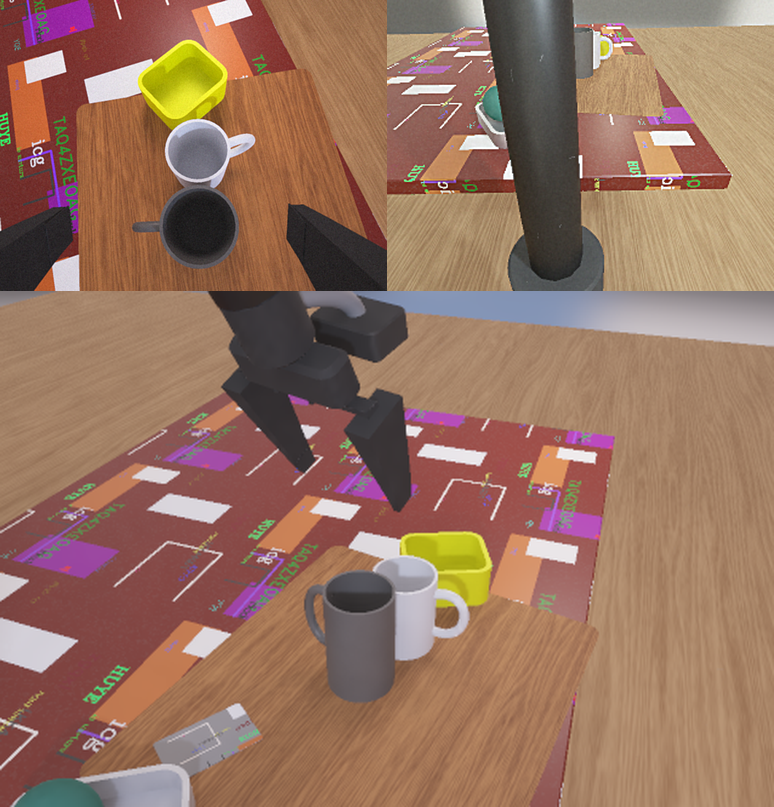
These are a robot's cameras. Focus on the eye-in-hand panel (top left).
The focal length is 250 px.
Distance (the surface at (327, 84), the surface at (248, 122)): 101.5 cm
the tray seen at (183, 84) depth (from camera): 38.3 cm
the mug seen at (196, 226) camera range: 32.1 cm
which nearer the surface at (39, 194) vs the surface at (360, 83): The surface at (39, 194)
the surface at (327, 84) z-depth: 117.9 cm
